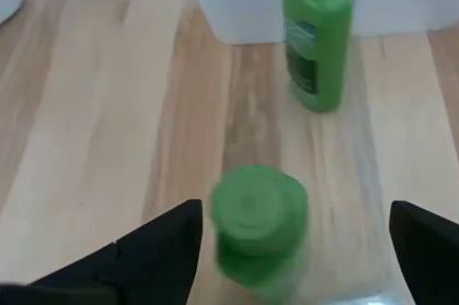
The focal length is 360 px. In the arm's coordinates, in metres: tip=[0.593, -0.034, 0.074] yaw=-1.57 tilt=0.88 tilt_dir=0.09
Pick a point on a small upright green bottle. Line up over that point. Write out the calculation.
Small upright green bottle: pixel (257, 221)
Going straight down, the gripper lands at: (302, 267)
Gap right in the picture ≈ -0.011 m
Gap up in the picture ≈ -0.008 m, after correcting for the viewing angle (in raw pixels, the point is above the landing spot)
Picture right, in the arm's axes = (cos(yaw), sin(yaw)) = (cos(-1.57), sin(-1.57)) = (0.001, -1.000)
Picture up, in the arm's axes = (-sin(yaw), cos(yaw)) = (1.000, 0.001)
Move = gap right · picture right + gap up · picture up = -0.011 · (0.001, -1.000) + (-0.008) · (1.000, 0.001) = (-0.008, 0.011) m
Goal = tip + move = (0.593, -0.034) + (-0.008, 0.011) = (0.585, -0.023) m
Distance to move = √((-0.008)² + 0.011²) = 0.014 m
Lined up before moving (within 0.02 m)? 0.014 < 0.02, so yes
